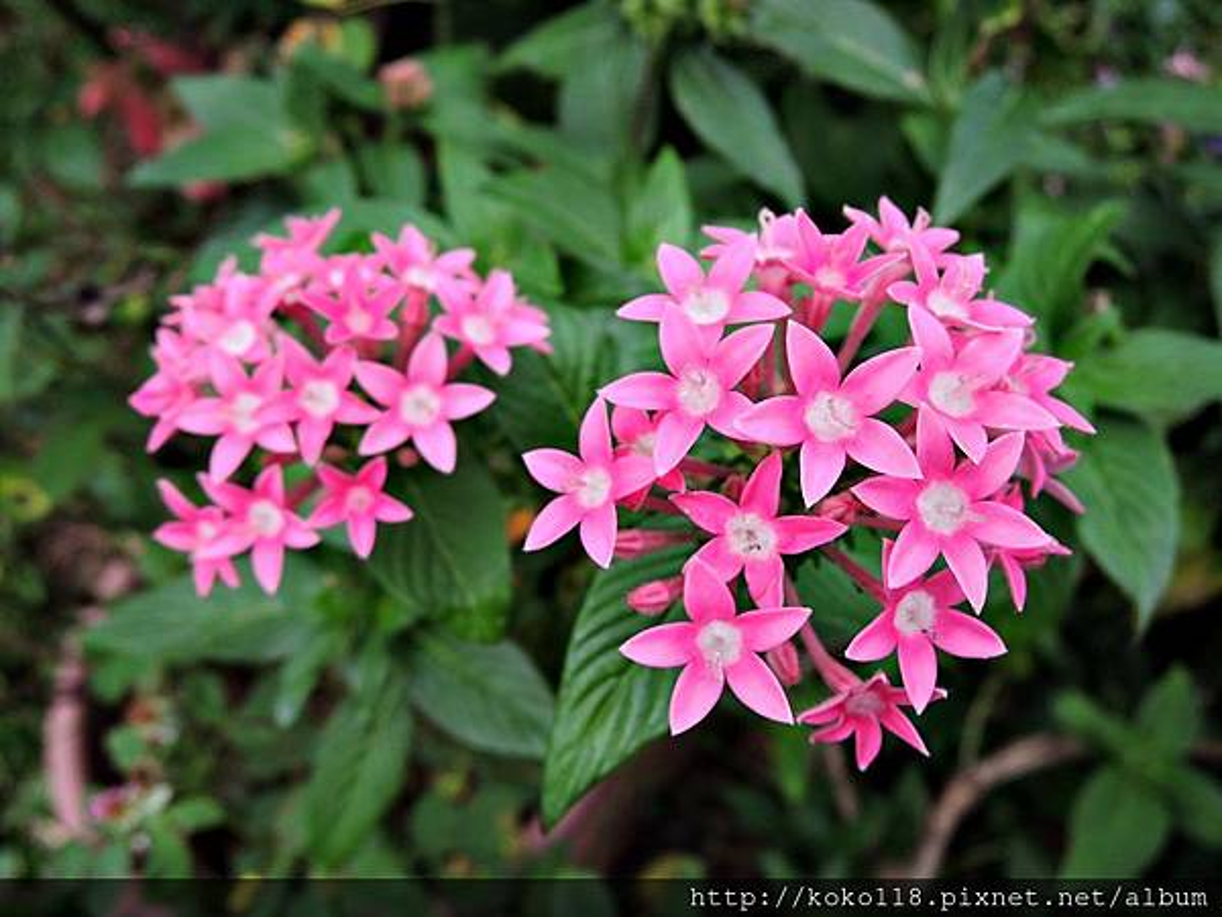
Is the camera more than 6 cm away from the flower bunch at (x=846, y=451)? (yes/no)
yes
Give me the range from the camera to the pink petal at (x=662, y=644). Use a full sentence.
The camera is separated from the pink petal at (x=662, y=644) by 14.1 cm.
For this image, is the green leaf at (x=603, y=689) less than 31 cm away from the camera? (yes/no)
yes
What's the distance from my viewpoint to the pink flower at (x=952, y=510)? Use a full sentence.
The photo places the pink flower at (x=952, y=510) at a depth of 13.9 cm.
